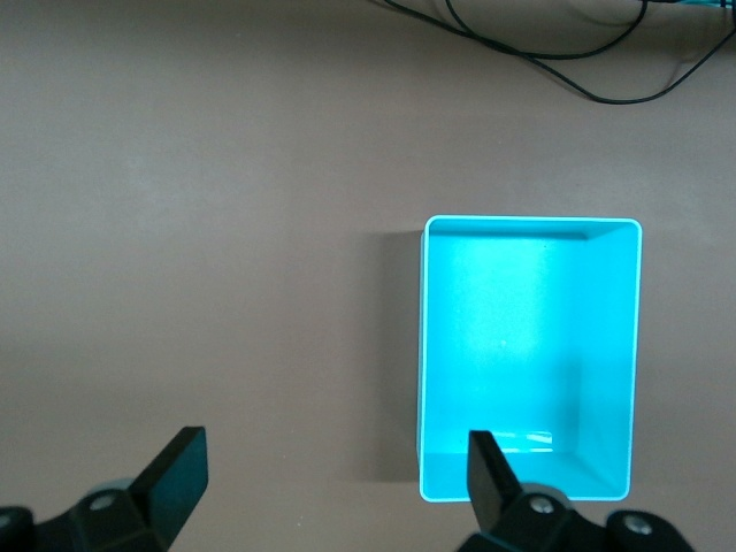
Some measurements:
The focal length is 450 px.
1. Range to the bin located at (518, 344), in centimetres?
58.9 centimetres
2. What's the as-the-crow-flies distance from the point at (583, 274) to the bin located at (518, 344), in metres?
0.127 metres
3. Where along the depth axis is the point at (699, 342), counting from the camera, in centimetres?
59.8 centimetres
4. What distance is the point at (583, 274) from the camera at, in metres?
0.588 metres
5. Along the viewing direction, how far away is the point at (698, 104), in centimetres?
58.6 centimetres
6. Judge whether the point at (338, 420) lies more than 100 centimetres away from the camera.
No
